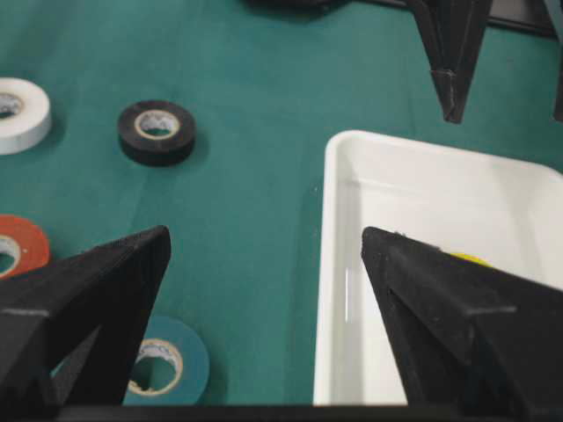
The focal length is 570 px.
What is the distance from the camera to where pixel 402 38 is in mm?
680

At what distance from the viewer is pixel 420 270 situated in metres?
0.110

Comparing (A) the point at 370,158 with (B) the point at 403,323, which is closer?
(B) the point at 403,323

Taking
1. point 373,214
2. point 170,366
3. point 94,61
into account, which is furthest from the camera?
point 94,61

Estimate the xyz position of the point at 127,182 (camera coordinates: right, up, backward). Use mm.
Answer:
(-123, 30, -459)

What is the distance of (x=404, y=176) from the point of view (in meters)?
0.502

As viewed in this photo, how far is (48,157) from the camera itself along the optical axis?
1.515 ft

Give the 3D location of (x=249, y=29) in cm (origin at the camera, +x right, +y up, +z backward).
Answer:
(-3.4, 21.2, -63.6)

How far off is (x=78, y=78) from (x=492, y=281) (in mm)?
506

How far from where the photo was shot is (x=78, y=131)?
19.18 inches

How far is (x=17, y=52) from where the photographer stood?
541mm

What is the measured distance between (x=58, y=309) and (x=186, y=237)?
0.343 m

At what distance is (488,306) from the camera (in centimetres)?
9.1

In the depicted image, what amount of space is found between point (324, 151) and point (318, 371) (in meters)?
0.242

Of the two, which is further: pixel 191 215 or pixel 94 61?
pixel 94 61

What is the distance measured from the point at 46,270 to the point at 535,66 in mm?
709

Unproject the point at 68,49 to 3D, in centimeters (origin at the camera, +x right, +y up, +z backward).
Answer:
(-20.7, 16.6, -55.7)

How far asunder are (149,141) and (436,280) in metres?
0.397

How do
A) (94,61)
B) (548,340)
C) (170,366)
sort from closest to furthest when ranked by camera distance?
1. (548,340)
2. (170,366)
3. (94,61)

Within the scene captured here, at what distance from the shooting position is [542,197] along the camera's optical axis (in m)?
0.499

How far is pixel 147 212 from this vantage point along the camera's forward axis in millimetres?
443

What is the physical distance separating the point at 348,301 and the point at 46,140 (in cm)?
28.1

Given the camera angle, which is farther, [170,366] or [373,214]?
[373,214]
